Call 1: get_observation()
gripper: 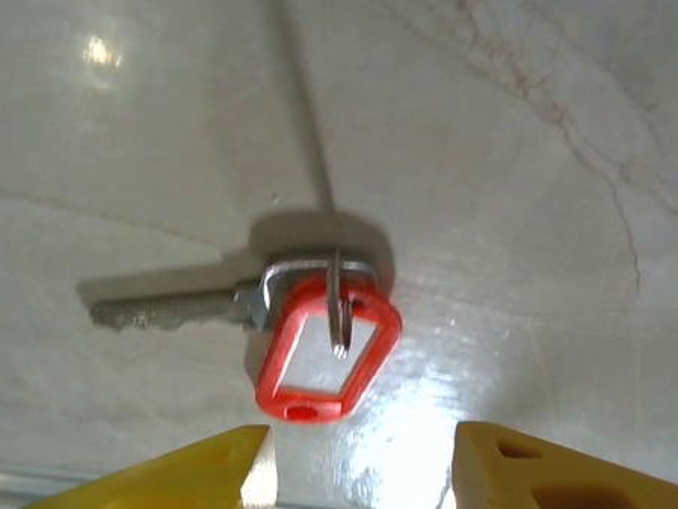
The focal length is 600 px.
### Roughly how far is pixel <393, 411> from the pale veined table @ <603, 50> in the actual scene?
~9.2 cm

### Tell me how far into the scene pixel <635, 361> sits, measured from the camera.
It's about 12.6 cm away.

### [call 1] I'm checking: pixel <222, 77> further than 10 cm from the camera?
No.

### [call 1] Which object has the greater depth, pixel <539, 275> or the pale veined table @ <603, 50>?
That would be pixel <539, 275>.

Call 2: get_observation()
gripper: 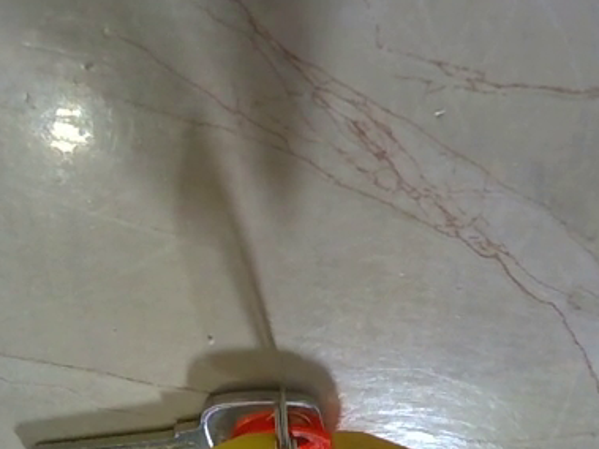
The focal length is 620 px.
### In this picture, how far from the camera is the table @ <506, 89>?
Close to 7.1 cm.

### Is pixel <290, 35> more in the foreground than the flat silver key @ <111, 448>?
Yes.

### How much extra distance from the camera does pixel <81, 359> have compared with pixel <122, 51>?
Pixel <81, 359> is 2.9 cm farther back.

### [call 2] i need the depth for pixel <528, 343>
Roughly 9.6 cm from the viewpoint.

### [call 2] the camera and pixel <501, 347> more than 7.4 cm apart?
Yes.

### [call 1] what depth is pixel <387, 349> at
The camera is 11.7 cm from pixel <387, 349>.

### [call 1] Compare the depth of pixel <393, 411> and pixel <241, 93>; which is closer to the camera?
Pixel <241, 93>, I think.

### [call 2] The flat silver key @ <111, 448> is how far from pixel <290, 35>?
Around 8.1 cm.

